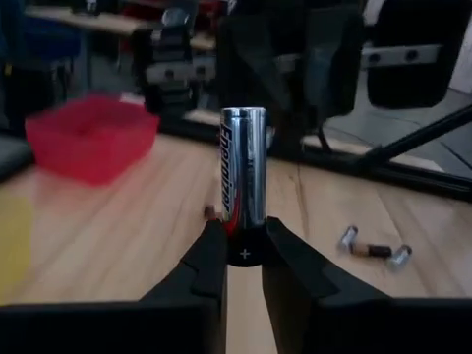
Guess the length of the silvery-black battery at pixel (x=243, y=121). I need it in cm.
4.9
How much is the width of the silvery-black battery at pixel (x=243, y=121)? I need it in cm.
1.3
